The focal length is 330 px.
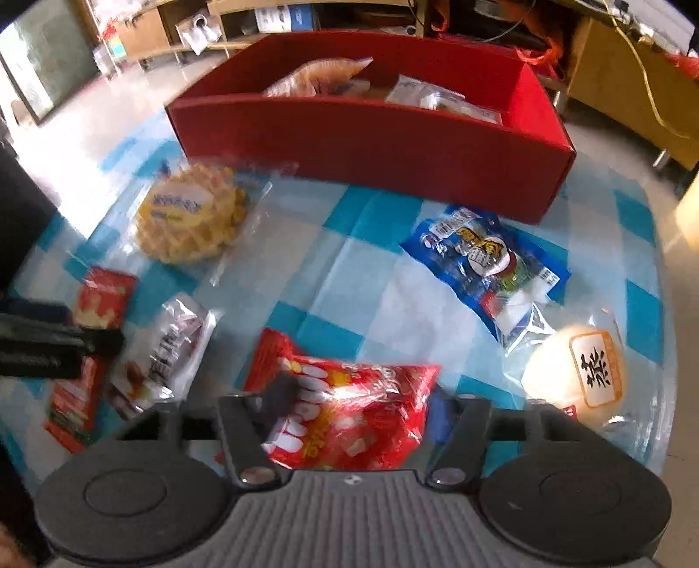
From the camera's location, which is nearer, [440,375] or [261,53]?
[440,375]

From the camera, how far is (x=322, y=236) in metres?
0.201

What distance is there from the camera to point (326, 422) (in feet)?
0.399

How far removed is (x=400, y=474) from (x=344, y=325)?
0.397 feet

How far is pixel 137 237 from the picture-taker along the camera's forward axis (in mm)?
180

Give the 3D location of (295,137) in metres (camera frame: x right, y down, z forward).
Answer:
(-0.037, -0.109, 0.191)

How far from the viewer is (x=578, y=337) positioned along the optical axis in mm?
124

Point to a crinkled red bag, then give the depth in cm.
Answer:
(350, 414), 12.2 cm

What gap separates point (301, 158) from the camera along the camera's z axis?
20.6 cm

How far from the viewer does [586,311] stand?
171mm

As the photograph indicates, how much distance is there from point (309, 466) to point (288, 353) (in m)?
0.066

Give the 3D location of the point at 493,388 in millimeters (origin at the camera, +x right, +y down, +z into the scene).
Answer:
(74, 44, 157)

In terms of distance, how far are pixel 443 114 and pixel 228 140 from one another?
0.148 metres

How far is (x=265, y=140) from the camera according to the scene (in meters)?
0.197

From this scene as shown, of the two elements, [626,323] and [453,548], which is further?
[626,323]

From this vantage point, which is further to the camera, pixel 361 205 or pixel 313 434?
pixel 361 205

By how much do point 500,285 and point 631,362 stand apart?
0.370ft

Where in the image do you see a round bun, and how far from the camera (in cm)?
(577,367), 11.7 cm

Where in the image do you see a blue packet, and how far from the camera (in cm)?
(489, 257), 17.3 cm

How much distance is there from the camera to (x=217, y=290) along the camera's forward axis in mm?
187
